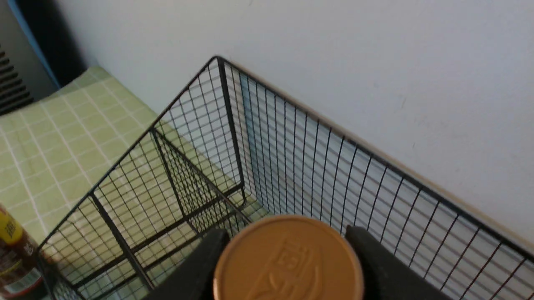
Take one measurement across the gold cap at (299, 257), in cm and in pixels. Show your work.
Physical size ~ 3.4 cm
Endpoints: (219, 257), (357, 257)
Apparent size = 357 - 219 = 138 px
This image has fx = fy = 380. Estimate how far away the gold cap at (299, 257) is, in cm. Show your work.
Depth = focal length * physical size / apparent size = 380 * 3.4 / 138 = 9.4 cm
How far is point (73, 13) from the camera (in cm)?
78.5
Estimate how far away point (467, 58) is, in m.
0.194
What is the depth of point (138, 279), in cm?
47.9
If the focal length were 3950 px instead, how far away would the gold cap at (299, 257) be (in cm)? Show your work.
Depth = focal length * physical size / apparent size = 3950 * 3.4 / 138 = 97.3 cm
